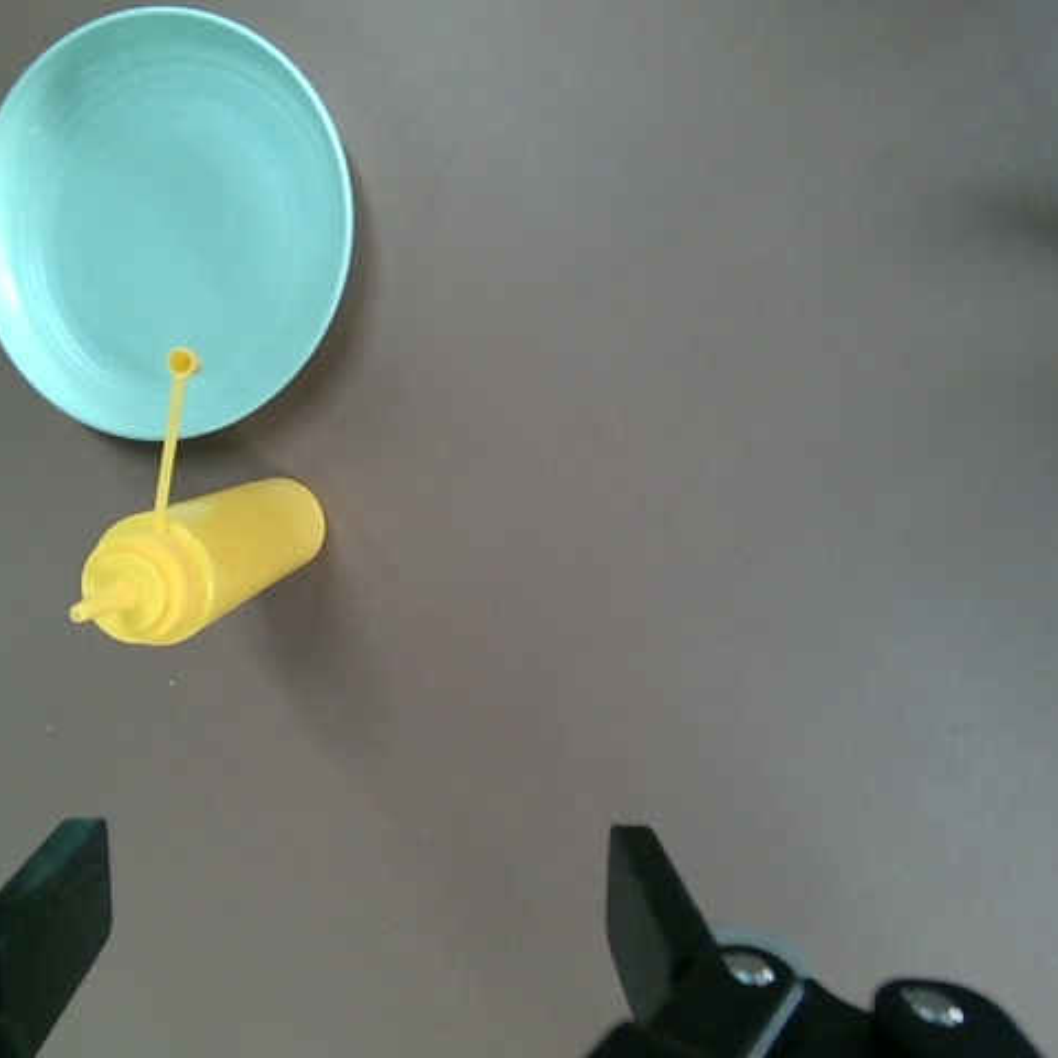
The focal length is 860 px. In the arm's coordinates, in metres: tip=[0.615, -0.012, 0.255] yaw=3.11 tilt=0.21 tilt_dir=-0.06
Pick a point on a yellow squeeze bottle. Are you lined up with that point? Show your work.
Yellow squeeze bottle: pixel (175, 567)
Spot straight below the gripper: (504, 598)
Gap right in the image ≈ -0.094 m
Gap up in the image ≈ 0.035 m
Image right, in the arm's axes = (cos(yaw), sin(yaw)) = (cos(3.11), sin(3.11)) = (-1.000, 0.032)
Image up, in the arm's axes = (-sin(yaw), cos(yaw)) = (-0.032, -1.000)
Move = gap right × image right + gap up × image up = -0.094 × (-1.000, 0.032) + 0.035 × (-0.032, -1.000) = (0.093, -0.038) m
New position = tip + move = (0.615, -0.012) + (0.093, -0.038) = (0.708, -0.050) m
Length of the move = √(0.093² + (-0.038)²) = 0.100 m
Lined up (within 0.02 m)? 0.100 ≥ 0.02, so no
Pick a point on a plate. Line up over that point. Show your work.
Plate: pixel (164, 188)
Spot straight below the gripper: (504, 598)
Gap right in the image ≈ -0.168 m
Gap up in the image ≈ 0.201 m
Image right, in the arm's axes = (cos(yaw), sin(yaw)) = (cos(3.11), sin(3.11)) = (-1.000, 0.032)
Image up, in the arm's axes = (-sin(yaw), cos(yaw)) = (-0.032, -1.000)
Move = gap right × image right + gap up × image up = -0.168 × (-1.000, 0.032) + 0.201 × (-0.032, -1.000) = (0.162, -0.206) m
New position = tip + move = (0.615, -0.012) + (0.162, -0.206) = (0.777, -0.218) m
Length of the move = √(0.162² + (-0.206)²) = 0.262 m
Lined up to begin with (within 0.02 m)? 0.262 ≥ 0.02, so no
